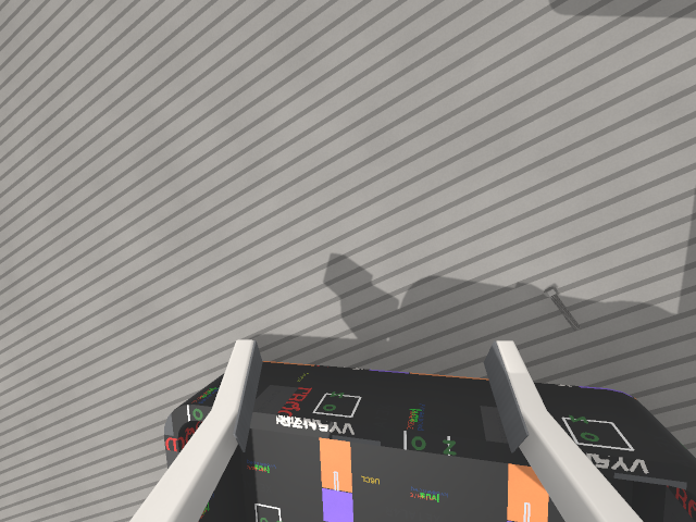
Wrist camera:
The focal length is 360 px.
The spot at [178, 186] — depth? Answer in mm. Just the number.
199

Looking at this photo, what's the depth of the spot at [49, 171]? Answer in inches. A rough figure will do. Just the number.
9

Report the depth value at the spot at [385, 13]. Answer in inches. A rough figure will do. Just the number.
6

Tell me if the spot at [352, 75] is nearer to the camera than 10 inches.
yes

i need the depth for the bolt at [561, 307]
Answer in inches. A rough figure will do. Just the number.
6

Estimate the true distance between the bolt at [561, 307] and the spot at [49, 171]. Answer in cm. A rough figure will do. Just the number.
30

